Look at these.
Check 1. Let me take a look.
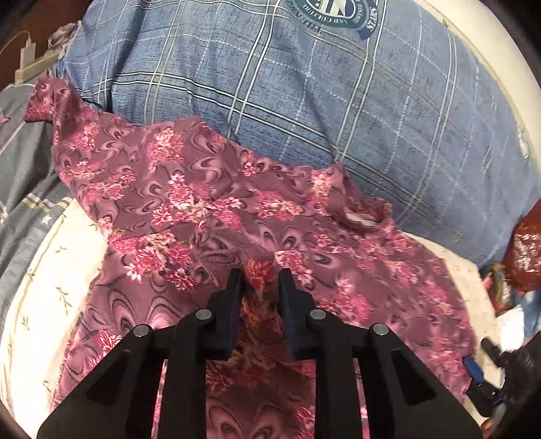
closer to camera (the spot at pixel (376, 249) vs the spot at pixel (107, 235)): the spot at pixel (107, 235)
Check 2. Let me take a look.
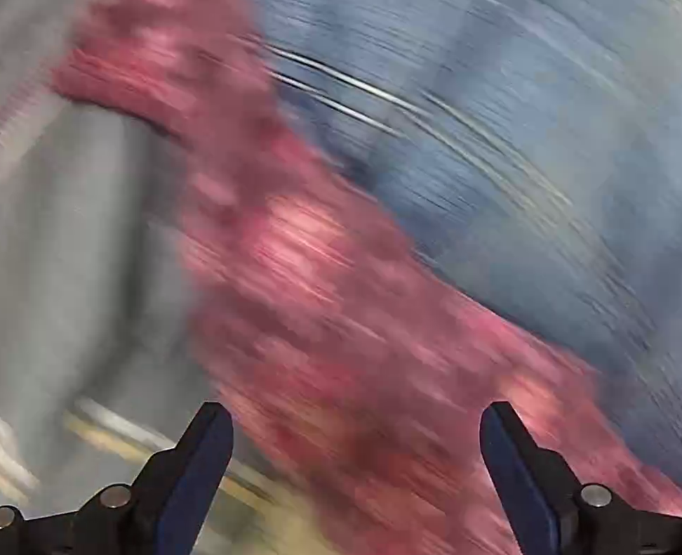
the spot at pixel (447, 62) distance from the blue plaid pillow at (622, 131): 88 mm
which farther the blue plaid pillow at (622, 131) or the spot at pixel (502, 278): the spot at pixel (502, 278)
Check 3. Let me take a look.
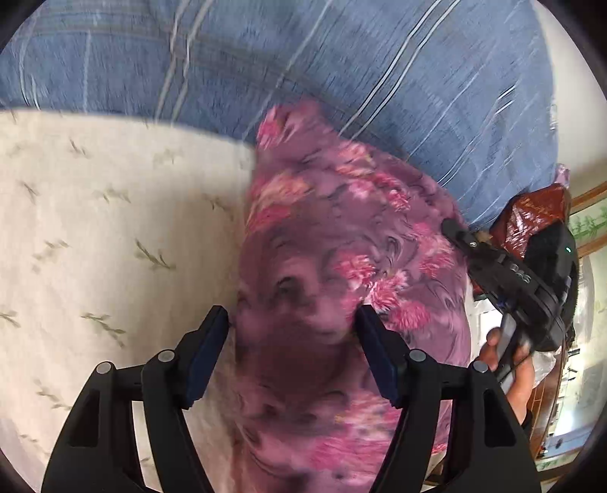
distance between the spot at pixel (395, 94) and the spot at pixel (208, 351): 241 mm
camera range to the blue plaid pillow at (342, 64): 139 mm
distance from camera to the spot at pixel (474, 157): 254 mm
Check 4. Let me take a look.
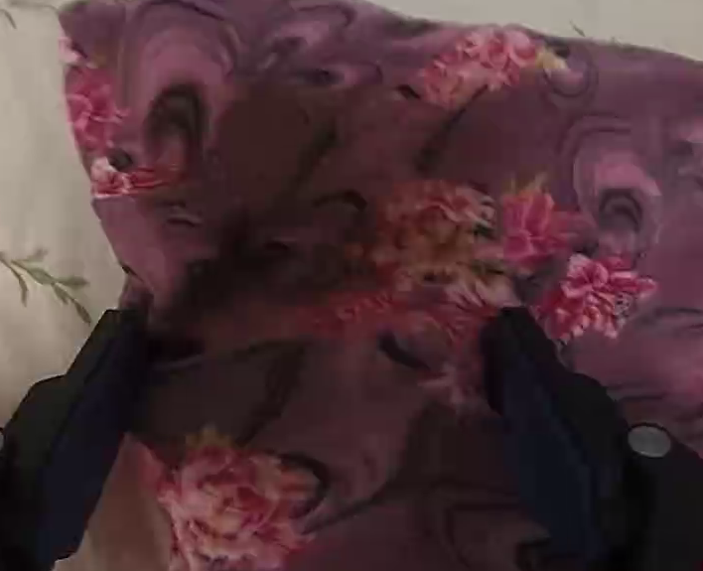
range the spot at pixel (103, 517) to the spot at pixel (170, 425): 27 mm
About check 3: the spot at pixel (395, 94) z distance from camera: 168 mm
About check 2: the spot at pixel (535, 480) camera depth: 77 mm
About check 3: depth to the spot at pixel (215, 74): 128 mm
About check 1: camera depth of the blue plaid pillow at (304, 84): 188 mm
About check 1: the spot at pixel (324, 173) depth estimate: 236 mm
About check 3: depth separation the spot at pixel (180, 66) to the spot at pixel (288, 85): 39 mm
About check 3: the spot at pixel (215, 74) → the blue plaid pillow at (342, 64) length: 98 mm
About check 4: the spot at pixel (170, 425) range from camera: 97 mm
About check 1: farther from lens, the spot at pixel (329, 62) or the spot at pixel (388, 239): the spot at pixel (388, 239)
